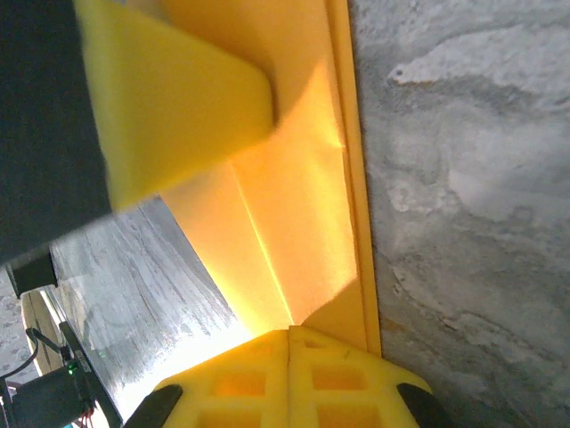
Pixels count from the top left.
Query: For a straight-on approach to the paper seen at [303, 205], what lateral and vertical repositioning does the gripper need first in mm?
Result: 3 to the right / 40 up
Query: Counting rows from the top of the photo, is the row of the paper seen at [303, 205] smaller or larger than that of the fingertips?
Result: smaller
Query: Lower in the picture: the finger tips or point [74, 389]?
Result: point [74, 389]
